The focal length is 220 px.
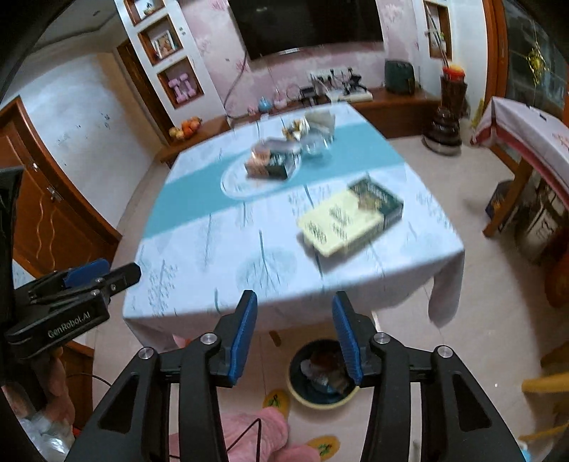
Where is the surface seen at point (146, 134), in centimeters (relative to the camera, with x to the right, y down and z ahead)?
(-225.1, -166.9, 249.3)

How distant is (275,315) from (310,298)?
3.02 inches

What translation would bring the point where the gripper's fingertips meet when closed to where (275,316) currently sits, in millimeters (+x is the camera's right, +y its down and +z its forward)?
(-31, 86, 222)

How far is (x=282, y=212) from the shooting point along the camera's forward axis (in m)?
0.40

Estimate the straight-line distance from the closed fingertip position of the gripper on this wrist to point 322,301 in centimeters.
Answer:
20.2

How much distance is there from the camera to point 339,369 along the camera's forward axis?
2.392 feet

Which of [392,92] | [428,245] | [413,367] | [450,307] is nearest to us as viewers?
[413,367]

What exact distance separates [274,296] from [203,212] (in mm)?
275

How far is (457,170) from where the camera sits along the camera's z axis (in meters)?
1.29

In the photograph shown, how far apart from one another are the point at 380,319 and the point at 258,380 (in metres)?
0.63

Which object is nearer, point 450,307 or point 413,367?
point 413,367

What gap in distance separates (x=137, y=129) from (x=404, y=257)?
3591 mm

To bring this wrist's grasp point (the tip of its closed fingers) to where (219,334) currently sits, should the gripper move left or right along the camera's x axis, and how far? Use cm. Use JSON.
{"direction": "left", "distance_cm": 3.3}

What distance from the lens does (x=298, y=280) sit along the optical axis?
1.029 feet

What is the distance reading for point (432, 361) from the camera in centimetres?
6.7

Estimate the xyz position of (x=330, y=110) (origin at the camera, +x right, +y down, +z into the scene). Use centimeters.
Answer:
(12.3, -43.7, 61.8)

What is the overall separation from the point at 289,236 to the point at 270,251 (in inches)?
1.52

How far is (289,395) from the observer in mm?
796

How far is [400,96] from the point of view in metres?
1.37

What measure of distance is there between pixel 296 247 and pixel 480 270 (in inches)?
44.29

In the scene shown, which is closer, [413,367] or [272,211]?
[413,367]

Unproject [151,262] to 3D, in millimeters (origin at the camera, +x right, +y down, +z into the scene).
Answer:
(-321, 43, 420)

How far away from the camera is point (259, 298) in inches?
12.31

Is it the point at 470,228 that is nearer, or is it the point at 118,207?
the point at 470,228

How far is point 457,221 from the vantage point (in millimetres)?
1055

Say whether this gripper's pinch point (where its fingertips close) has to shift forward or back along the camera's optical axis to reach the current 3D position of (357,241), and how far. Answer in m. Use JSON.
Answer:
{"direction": "forward", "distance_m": 0.174}

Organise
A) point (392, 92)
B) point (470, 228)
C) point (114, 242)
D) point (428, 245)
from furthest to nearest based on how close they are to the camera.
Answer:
point (114, 242), point (392, 92), point (470, 228), point (428, 245)
